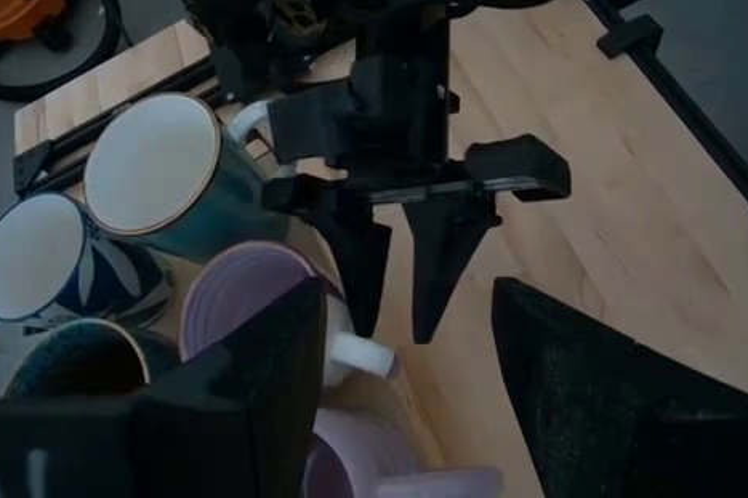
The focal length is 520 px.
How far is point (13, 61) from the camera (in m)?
2.243
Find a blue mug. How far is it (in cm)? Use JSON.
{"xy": [173, 178], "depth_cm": 29.9}
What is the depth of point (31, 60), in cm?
221.0
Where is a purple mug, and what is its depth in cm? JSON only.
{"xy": [362, 465], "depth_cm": 22.9}
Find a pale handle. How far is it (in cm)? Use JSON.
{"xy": [359, 353], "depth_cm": 27.7}
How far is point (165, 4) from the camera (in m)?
2.089
